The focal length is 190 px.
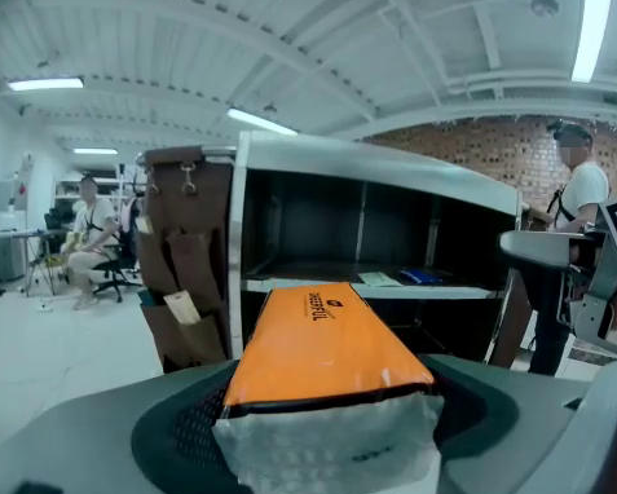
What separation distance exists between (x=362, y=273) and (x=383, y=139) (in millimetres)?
2916

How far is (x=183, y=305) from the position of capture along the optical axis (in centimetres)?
39.6

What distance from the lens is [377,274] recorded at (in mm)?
494

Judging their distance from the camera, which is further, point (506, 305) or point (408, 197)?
point (408, 197)

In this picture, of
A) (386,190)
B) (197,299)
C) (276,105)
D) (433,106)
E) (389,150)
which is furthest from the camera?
(276,105)

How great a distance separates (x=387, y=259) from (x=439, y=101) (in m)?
2.317

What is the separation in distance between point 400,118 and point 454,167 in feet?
9.144

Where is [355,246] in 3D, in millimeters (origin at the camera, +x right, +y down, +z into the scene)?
(202, -4, 836)

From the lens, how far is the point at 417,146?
223.3cm

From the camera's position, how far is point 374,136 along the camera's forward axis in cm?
277.3

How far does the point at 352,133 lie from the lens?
305.8 cm

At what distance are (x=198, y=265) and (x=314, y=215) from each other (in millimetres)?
524

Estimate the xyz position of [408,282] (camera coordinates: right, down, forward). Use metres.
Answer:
(0.264, 0.094, 0.472)

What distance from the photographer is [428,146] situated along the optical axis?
2105 millimetres

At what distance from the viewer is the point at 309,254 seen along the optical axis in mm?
845

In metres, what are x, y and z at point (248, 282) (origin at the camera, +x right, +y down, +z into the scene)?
(-0.132, 0.077, 0.425)

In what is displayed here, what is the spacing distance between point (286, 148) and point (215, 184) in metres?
0.174

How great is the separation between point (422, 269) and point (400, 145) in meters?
2.458

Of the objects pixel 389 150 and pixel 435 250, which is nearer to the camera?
pixel 389 150

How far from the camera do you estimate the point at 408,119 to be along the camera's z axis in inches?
89.68

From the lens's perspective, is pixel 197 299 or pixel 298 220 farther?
pixel 298 220

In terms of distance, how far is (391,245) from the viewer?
83.1 centimetres

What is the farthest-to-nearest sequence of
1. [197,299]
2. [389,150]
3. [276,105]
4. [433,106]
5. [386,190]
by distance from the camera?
[276,105]
[433,106]
[386,190]
[197,299]
[389,150]
